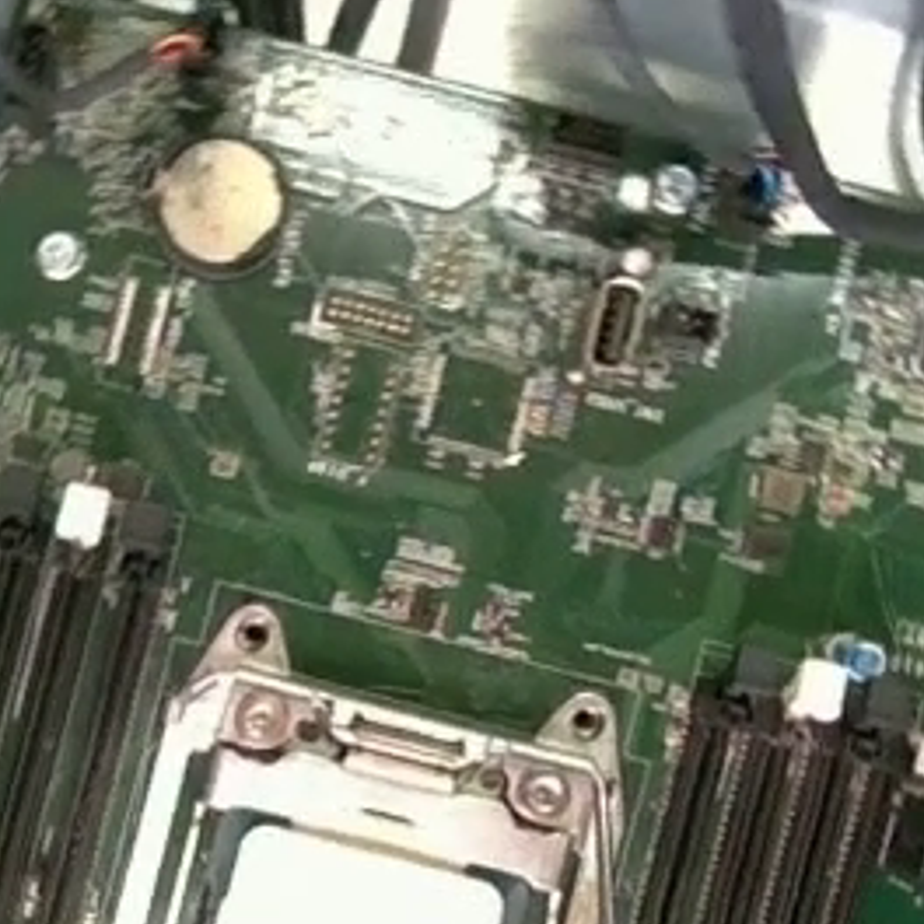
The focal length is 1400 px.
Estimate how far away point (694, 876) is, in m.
0.223
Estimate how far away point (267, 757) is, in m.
0.220
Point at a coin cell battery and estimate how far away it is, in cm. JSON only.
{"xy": [218, 208], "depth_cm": 22.2}
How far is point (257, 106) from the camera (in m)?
0.228
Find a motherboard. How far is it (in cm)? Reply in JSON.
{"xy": [561, 442], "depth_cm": 22.7}
